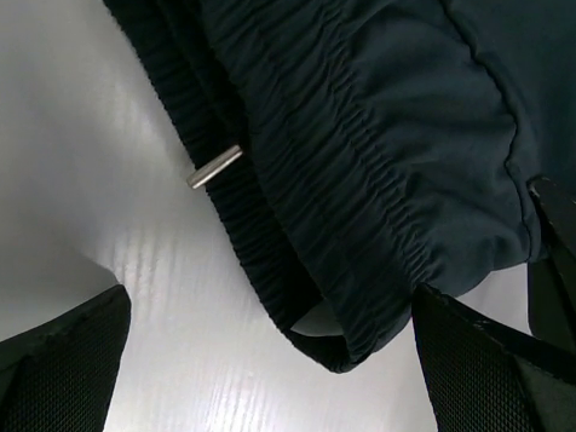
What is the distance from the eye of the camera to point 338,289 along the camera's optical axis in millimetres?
134

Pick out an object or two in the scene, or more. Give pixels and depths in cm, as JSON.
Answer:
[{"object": "gathered elastic waistband", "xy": [367, 224], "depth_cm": 13.7}]

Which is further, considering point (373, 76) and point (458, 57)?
point (458, 57)

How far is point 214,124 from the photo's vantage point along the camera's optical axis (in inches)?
5.20

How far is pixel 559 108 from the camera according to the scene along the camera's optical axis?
0.235m

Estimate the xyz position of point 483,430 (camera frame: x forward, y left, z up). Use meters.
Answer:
(0.100, -0.042, -0.046)

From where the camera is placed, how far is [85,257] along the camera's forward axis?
0.137m

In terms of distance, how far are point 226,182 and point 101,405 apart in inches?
2.83

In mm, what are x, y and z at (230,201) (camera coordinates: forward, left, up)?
(145, 18, 5)

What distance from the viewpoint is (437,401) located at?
12.9 cm

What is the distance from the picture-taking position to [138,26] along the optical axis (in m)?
0.120

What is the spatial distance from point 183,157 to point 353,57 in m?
0.058

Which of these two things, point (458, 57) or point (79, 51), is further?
point (458, 57)

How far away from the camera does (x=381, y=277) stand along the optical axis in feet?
0.462

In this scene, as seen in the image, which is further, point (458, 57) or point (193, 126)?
point (458, 57)

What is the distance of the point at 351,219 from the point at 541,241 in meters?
0.117

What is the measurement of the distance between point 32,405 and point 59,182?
0.062 meters

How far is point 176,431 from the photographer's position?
179 millimetres
